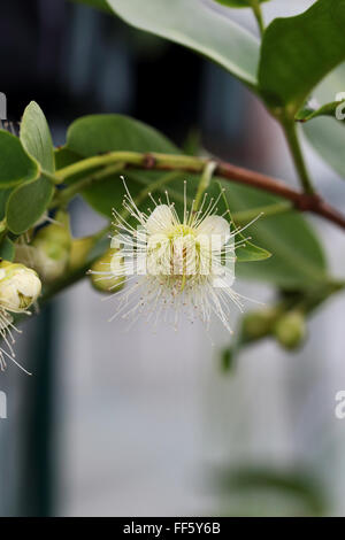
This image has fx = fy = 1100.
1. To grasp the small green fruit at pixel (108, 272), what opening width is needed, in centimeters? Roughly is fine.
I'd say 1 cm.
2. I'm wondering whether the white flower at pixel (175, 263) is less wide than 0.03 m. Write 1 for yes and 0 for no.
0
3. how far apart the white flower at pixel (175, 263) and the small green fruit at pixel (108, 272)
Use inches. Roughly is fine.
That's roughly 1 in.
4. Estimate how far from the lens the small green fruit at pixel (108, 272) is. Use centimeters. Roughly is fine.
Maybe 35 cm.
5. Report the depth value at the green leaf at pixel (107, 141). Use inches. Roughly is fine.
Looks like 15 in.
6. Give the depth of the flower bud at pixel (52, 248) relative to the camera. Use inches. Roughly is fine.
Maybe 14 in.
